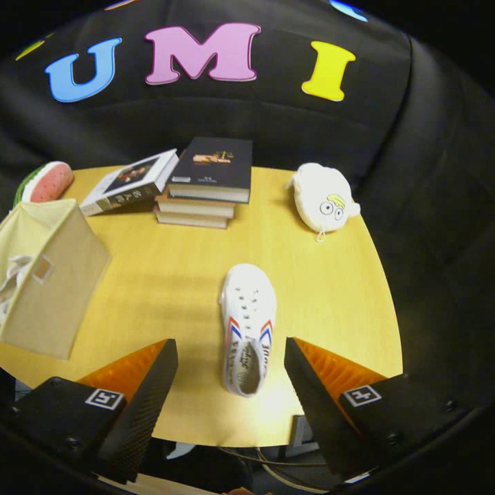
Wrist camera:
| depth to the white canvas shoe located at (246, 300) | 334 mm |
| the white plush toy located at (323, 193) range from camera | 446 mm |
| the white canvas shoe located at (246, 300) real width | 69 mm |
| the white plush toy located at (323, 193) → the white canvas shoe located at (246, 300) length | 313 mm |
